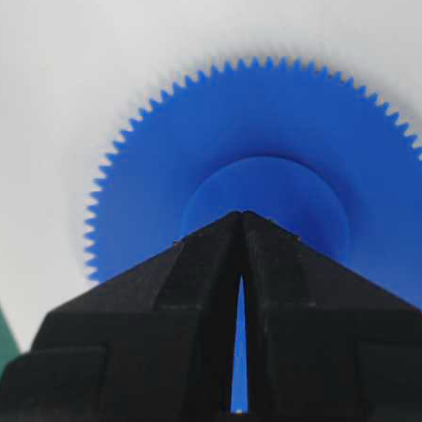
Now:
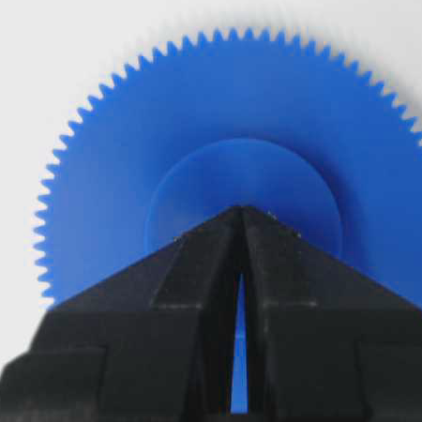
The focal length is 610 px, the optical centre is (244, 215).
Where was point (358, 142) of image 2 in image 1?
out of view
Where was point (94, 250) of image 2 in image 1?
out of view
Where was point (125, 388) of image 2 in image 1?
on the gripper
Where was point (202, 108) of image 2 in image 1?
out of view
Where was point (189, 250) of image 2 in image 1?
on the gripper
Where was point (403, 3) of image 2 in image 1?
out of view
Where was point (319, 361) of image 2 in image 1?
on the gripper
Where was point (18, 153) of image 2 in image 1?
out of view
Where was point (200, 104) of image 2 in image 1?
out of view
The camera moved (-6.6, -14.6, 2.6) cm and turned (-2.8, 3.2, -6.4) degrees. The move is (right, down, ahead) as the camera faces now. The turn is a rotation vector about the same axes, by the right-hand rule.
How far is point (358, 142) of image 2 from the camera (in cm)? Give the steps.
Match in image 1: out of view, so can't triangulate
Estimated depth ~ 17.7 cm
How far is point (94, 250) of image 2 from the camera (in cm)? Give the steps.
Match in image 1: out of view, so can't triangulate
Estimated depth ~ 18.3 cm
